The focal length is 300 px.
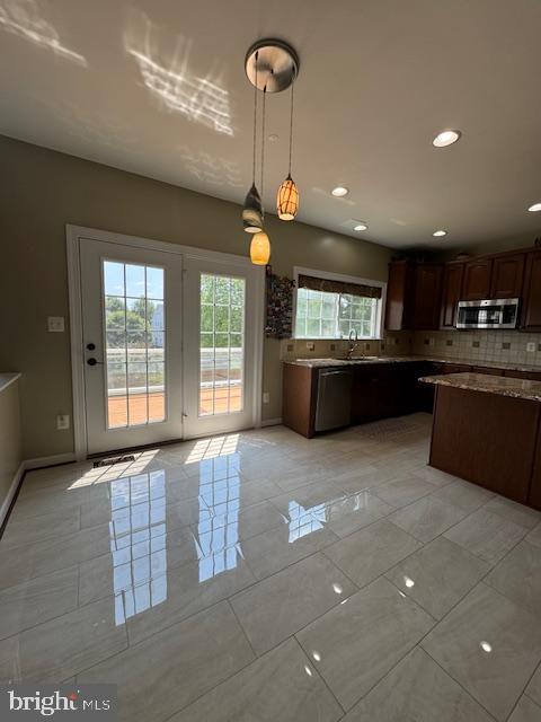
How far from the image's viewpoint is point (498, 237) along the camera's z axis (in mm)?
4191

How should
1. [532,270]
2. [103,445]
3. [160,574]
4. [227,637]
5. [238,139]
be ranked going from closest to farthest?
[227,637], [160,574], [238,139], [103,445], [532,270]

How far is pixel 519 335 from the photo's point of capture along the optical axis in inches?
166

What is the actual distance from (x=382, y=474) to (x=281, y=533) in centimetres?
122

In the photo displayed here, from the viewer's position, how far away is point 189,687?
3.44 ft

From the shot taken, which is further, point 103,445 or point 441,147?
point 103,445

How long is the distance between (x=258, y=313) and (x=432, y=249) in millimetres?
3452

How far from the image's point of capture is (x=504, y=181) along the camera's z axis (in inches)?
102

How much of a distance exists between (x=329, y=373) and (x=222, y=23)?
2.85 meters

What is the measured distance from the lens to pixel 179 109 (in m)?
1.87

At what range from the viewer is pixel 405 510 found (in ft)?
6.87

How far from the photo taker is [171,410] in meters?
3.11

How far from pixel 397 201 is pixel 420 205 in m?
0.31

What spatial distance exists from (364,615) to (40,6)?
304 centimetres

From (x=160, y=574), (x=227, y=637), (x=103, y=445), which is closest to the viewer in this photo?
(x=227, y=637)

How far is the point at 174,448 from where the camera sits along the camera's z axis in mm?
3051

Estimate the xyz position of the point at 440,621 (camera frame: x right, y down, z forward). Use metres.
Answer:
(0.75, 1.15, 1.31)

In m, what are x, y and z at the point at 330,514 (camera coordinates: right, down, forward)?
(0.41, 1.05, 2.02)

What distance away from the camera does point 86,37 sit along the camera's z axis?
1422 mm

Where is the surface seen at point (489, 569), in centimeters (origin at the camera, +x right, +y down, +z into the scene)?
(119, 113, 160)

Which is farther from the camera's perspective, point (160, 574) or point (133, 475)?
point (133, 475)

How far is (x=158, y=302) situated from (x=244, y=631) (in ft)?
8.49

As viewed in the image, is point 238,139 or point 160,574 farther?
point 238,139
